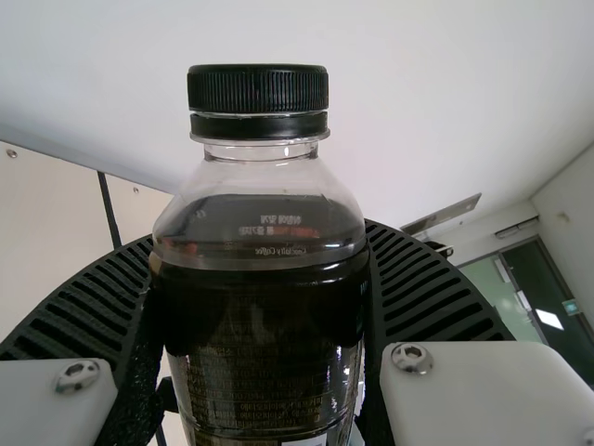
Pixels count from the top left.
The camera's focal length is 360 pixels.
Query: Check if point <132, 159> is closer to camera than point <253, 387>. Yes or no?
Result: No.
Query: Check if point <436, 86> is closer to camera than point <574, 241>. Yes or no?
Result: Yes.
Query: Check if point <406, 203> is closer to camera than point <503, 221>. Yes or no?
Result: Yes.
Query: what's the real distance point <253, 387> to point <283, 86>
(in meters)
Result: 0.076 m.
